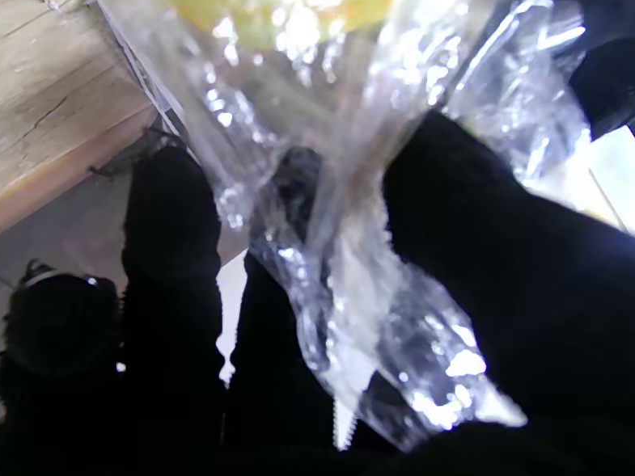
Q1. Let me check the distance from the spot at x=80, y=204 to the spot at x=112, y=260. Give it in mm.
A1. 74 millimetres.

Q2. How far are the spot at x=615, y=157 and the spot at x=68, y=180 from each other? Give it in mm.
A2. 1184 millimetres.

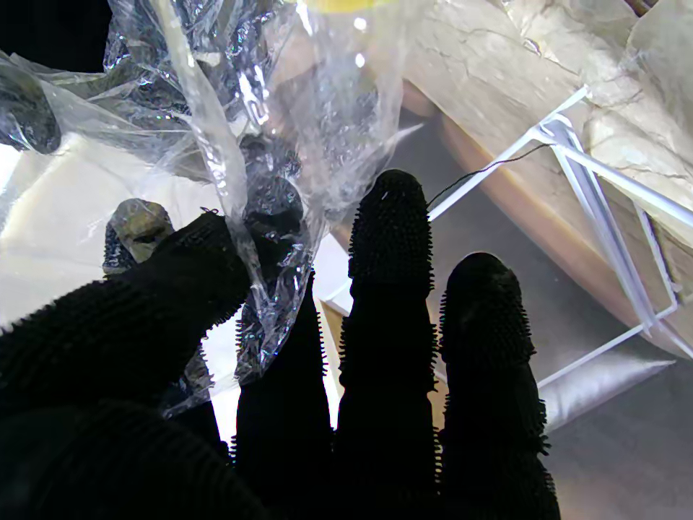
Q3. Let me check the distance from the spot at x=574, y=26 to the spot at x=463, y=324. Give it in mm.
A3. 137 millimetres.

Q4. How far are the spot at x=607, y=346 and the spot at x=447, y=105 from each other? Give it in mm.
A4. 318 millimetres.

